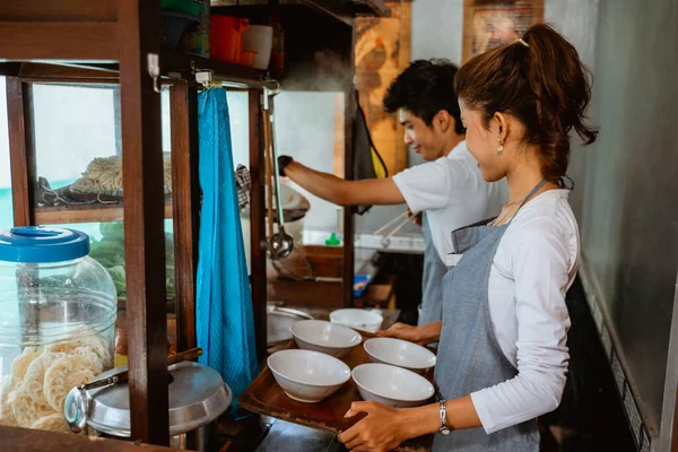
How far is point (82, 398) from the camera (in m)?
1.228
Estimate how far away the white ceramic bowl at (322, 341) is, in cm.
205.5
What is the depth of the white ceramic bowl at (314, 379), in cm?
181.5
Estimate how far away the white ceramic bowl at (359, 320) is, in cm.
265.8
